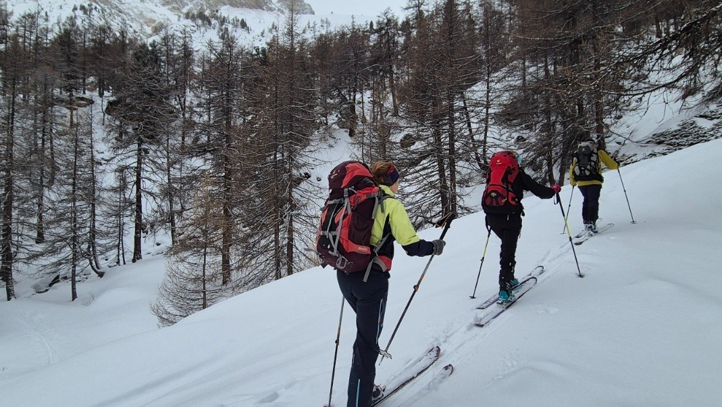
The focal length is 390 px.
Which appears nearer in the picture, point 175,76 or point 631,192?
point 631,192

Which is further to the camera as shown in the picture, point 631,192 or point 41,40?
point 41,40

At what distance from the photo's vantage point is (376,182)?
11.1 feet

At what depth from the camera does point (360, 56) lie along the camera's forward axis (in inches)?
1740

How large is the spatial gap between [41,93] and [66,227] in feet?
43.6

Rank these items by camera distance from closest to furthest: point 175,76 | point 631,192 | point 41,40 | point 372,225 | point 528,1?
1. point 372,225
2. point 631,192
3. point 528,1
4. point 175,76
5. point 41,40

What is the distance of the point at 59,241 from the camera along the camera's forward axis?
21830 millimetres

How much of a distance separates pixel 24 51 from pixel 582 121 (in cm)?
5548

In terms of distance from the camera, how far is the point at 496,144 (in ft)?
62.3

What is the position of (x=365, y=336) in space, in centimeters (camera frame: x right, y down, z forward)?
(3, 111, 324)

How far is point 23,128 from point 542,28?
30.5 metres

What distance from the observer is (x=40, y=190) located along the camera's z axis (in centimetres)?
2558

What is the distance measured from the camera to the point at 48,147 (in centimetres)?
2915

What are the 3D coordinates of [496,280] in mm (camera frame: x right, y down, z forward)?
(2188, 1264, 6472)

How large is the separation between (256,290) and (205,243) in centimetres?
855

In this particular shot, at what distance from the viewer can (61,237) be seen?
21689mm

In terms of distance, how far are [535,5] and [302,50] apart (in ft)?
35.2

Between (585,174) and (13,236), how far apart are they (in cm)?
2941

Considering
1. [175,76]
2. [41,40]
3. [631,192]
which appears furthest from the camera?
[41,40]

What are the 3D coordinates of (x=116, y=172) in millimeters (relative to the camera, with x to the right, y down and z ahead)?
(-15704, -1957, 24155)

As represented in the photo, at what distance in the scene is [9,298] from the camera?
2111cm

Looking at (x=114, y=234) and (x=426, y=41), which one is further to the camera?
(x=114, y=234)

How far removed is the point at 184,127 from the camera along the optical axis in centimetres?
2447
